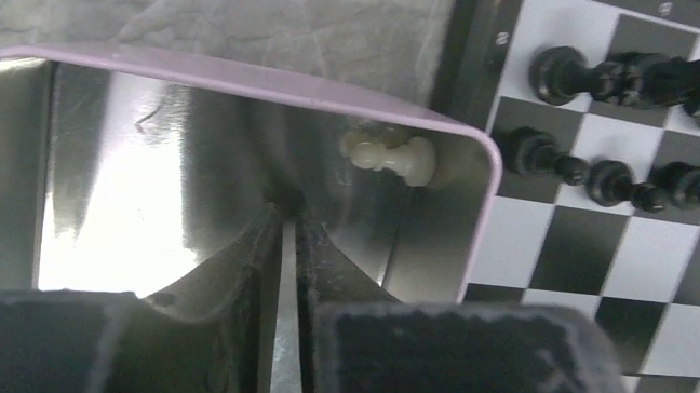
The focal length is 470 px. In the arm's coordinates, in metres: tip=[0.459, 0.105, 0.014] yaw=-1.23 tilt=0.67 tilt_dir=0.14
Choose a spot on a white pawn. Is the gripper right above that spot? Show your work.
White pawn: pixel (408, 159)
Spot straight below the gripper: (286, 207)
Offset right in the image ≈ 0.036 m
Offset up in the image ≈ 0.019 m
Image right, in the arm's axes = (cos(yaw), sin(yaw)) = (cos(-1.23), sin(-1.23)) = (0.334, -0.942)
Image up, in the arm's axes = (-sin(yaw), cos(yaw)) = (0.942, 0.334)
Move = offset right · image right + offset up · image up = 0.036 · (0.334, -0.942) + 0.019 · (0.942, 0.334) = (0.030, -0.028) m
New position = tip + move = (0.459, 0.105) + (0.030, -0.028) = (0.489, 0.077) m
Distance to move = √(0.030² + (-0.028)²) = 0.041 m
Lined up (within 0.02 m)? 0.041 ≥ 0.02, so no
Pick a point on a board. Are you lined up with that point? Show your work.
Board: pixel (660, 274)
Spot straight below the gripper: (286, 207)
Offset right in the image ≈ 0.137 m
Offset up in the image ≈ -0.029 m
Image right, in the arm's axes = (cos(yaw), sin(yaw)) = (cos(-1.23), sin(-1.23)) = (0.334, -0.942)
Image up, in the arm's axes = (-sin(yaw), cos(yaw)) = (0.942, 0.334)
Move = offset right · image right + offset up · image up = 0.137 · (0.334, -0.942) + (-0.029) · (0.942, 0.334) = (0.018, -0.139) m
New position = tip + move = (0.459, 0.105) + (0.018, -0.139) = (0.477, -0.034) m
Distance to move = √(0.018² + (-0.139)²) = 0.140 m
Lined up (within 0.02 m)? 0.140 ≥ 0.02, so no
